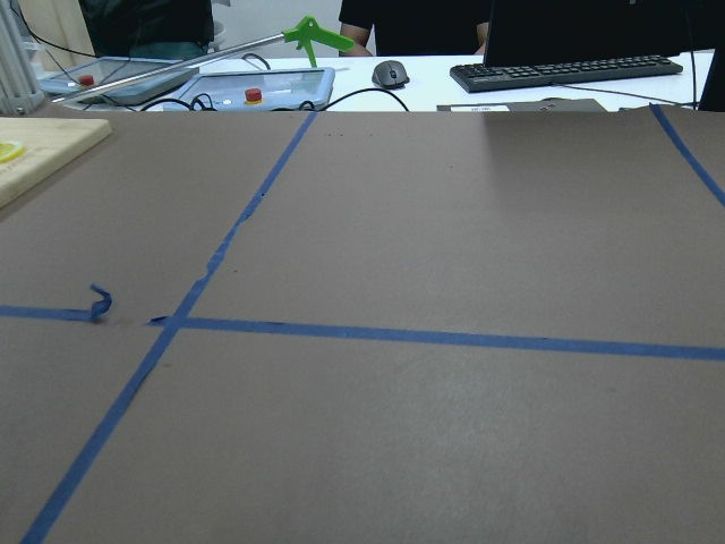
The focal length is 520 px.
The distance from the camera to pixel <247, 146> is 577 mm.
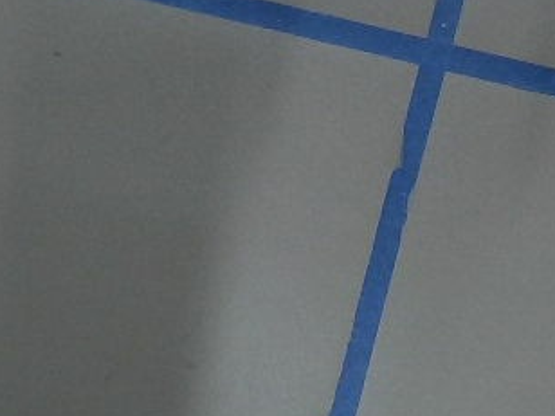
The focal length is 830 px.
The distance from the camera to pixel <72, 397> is 330 mm.
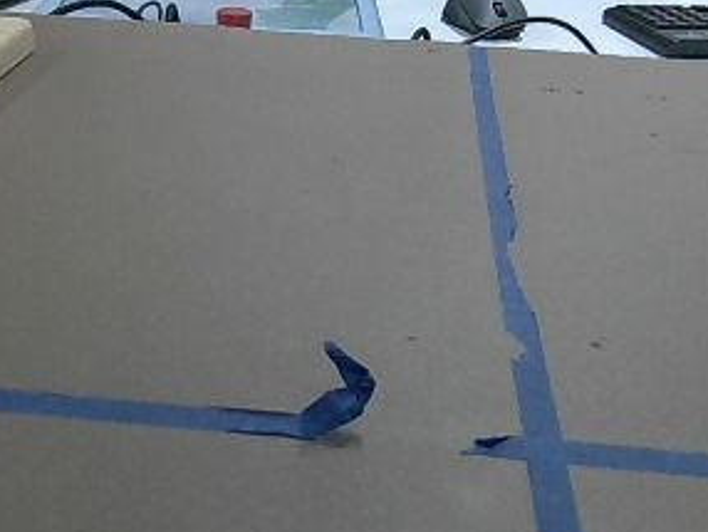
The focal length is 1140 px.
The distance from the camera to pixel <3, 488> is 263 mm.
